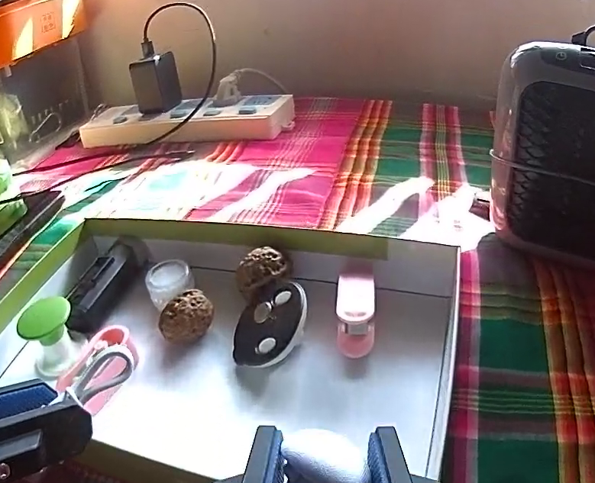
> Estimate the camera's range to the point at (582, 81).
Maybe 20.1 centimetres.
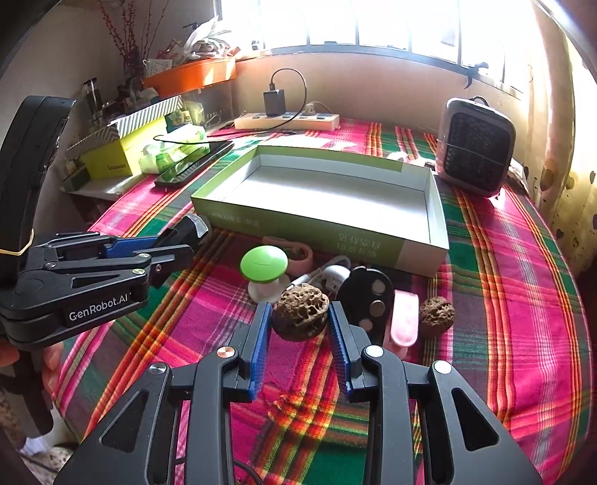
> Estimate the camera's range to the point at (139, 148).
Maybe 38.3 centimetres.
